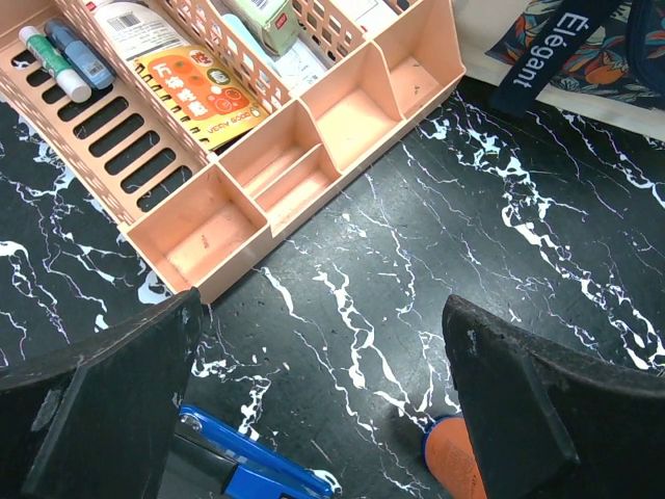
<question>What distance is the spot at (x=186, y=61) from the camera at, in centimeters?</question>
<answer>That's 37 centimeters.</answer>
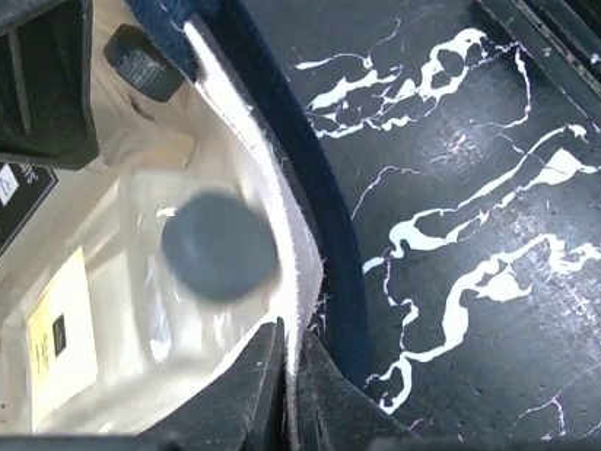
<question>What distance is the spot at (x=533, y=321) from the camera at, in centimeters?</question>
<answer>That's 26 centimeters.</answer>
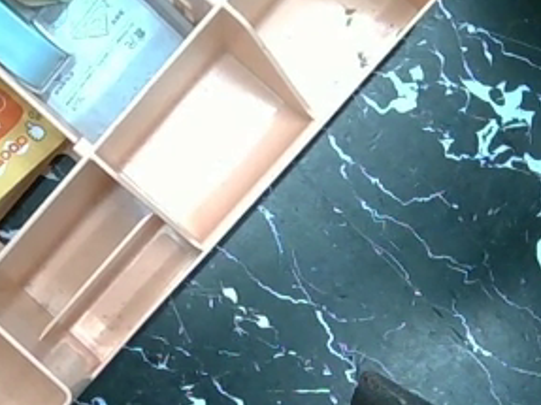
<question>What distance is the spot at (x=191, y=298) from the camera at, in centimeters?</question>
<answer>That's 39 centimeters.</answer>
